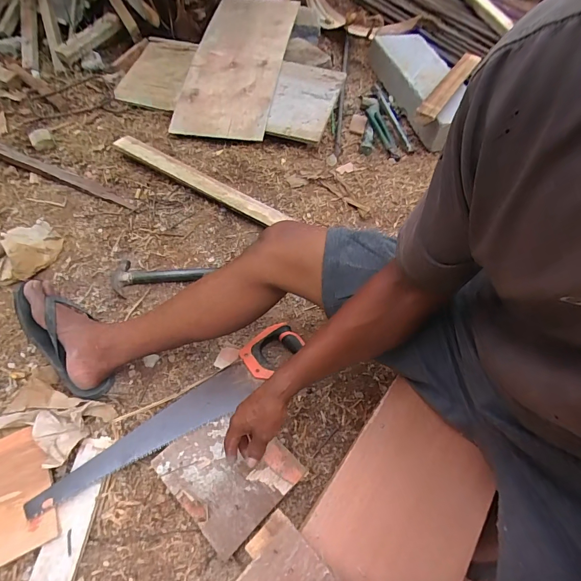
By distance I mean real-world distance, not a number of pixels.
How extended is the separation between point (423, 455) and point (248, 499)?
0.29 metres

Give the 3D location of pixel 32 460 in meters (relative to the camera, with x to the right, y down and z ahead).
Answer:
(-0.427, 0.282, 0.593)

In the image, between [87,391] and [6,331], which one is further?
[6,331]

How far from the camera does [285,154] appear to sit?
3.740ft

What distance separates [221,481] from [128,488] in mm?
160

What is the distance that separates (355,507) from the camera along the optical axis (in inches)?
18.88

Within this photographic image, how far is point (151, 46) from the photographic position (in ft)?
5.19

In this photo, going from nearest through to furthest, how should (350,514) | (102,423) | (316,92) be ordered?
(350,514), (102,423), (316,92)

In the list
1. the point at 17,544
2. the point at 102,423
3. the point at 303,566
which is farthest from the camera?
the point at 102,423

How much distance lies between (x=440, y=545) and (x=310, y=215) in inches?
30.36

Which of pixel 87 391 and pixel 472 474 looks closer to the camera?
pixel 472 474

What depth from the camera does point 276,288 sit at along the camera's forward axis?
59.1cm

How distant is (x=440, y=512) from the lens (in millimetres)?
474

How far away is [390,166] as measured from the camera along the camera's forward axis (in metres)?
1.15

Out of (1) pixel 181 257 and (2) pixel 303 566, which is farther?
(1) pixel 181 257

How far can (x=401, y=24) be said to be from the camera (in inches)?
64.03

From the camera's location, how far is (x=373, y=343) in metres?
0.47

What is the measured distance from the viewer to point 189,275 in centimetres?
82.6

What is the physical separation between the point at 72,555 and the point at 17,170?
1.11m

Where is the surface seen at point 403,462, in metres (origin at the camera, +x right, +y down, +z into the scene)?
(0.161, 0.245, 0.510)

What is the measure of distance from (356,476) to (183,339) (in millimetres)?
356

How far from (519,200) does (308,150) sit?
0.99 meters

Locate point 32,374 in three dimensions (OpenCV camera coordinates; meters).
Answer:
(-0.494, 0.162, 0.685)
